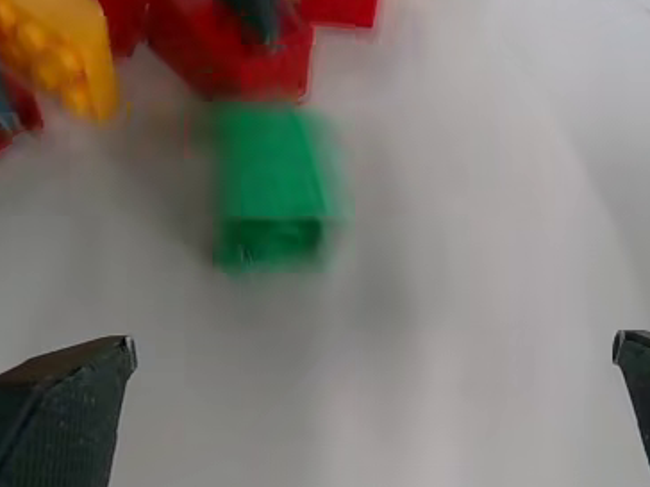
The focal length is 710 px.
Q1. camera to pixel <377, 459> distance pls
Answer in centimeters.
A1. 18.1 cm

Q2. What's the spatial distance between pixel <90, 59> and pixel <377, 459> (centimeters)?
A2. 14.6 cm

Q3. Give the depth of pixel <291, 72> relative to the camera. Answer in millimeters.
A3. 241 mm

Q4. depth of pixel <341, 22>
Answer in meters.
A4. 0.280 m

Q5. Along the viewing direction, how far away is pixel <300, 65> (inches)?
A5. 9.6 in

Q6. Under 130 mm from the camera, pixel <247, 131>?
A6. no

